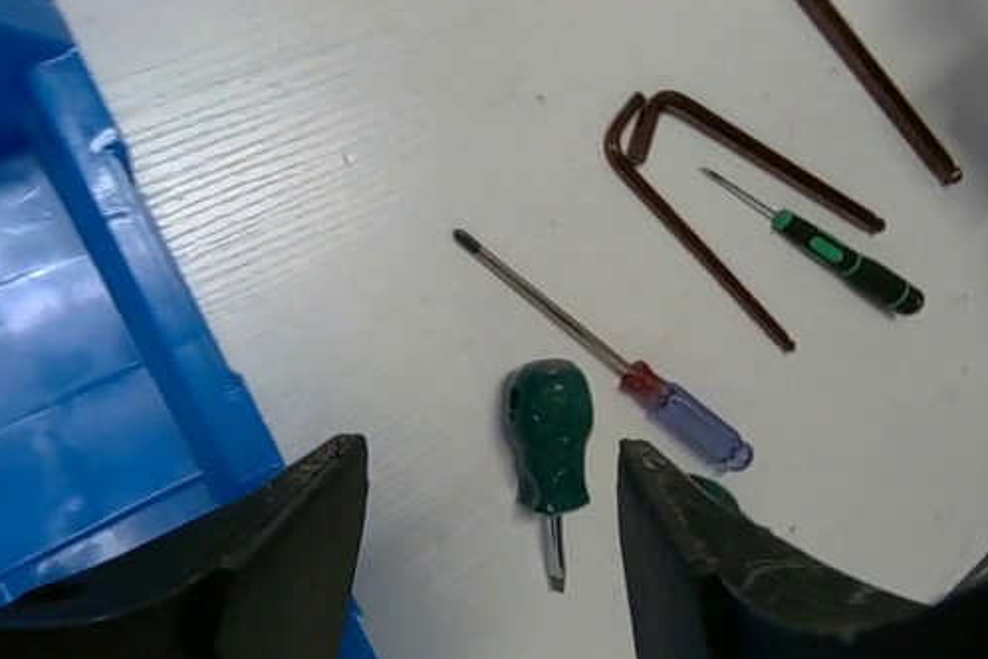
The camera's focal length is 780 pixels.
For someone opposite the camera, to bring the green screwdriver located at [546, 392] closer to the thin black-green screwdriver located at [877, 282], should I say move it to your right or left? Left.
Putting the thin black-green screwdriver located at [877, 282] and the blue-handled screwdriver located at [675, 409] in a lunchbox without changing their sideways order in the image, on which side does the blue-handled screwdriver located at [675, 409] end up: left or right? Left.
